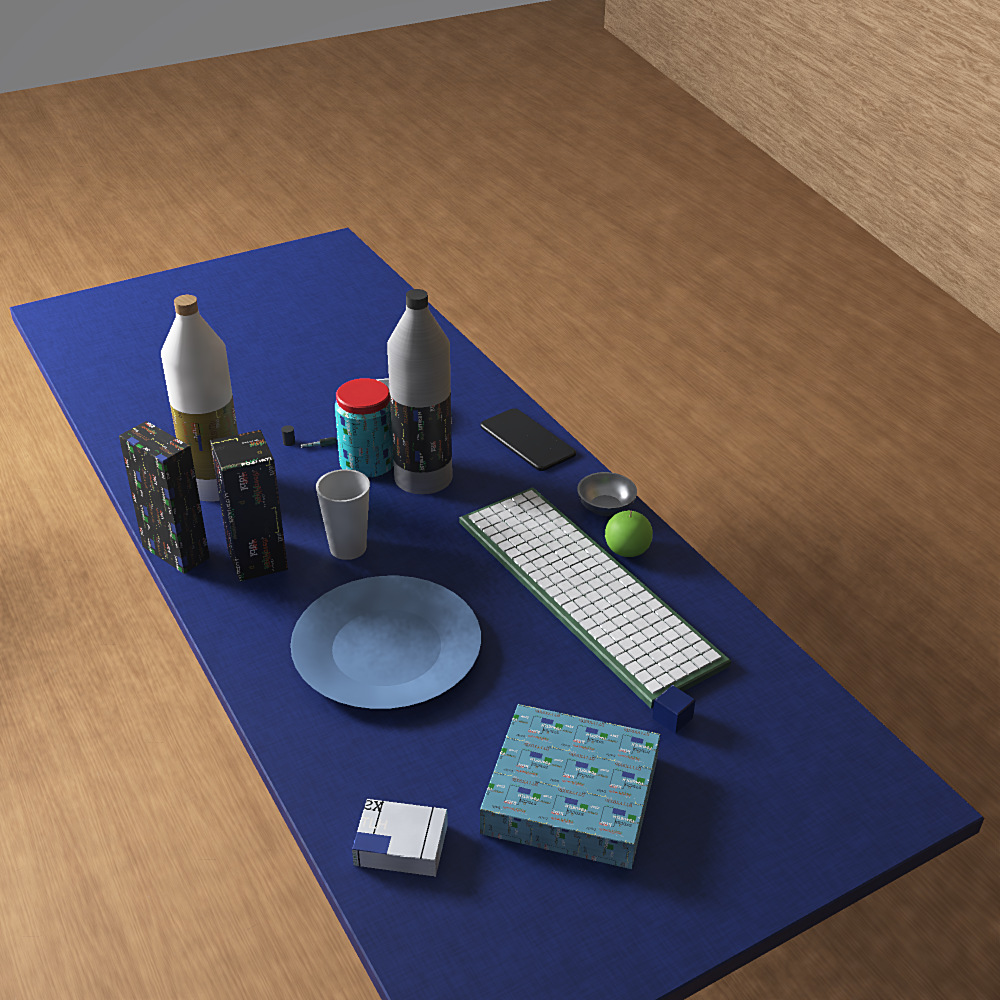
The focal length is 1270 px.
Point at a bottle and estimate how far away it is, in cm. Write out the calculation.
Location: (198, 389)
Edges: (170, 402), (231, 393)
Apparent span = sqrt((231 - 170)^2 + (402 - 393)^2) = 62 px
Real span ≈ 8.5 cm
Depth = focal length * real span / apparent span = 1270 * 8.5 / 62 = 174.1 cm
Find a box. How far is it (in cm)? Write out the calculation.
Location: (400, 837)
Edges: (357, 831), (442, 842)
Apparent span = sqrt((442 - 357)^2 + (842 - 831)^2) = 86 px
Real span ≈ 9.2 cm
Depth = focal length * real span / apparent span = 1270 * 9.2 / 86 = 135.9 cm
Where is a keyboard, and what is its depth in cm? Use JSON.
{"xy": [595, 596], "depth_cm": 168.8}
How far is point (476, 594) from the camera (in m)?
1.715
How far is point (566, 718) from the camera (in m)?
1.481
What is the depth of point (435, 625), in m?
1.659
